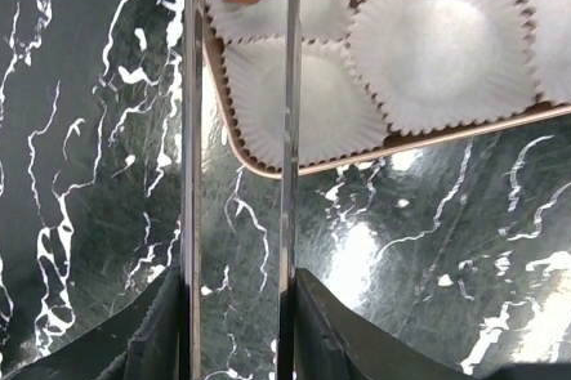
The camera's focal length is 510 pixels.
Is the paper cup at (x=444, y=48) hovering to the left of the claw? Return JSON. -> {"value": false}
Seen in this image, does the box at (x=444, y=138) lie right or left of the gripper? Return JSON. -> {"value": "right"}
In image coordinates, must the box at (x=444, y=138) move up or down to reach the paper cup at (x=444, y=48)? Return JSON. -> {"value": "up"}
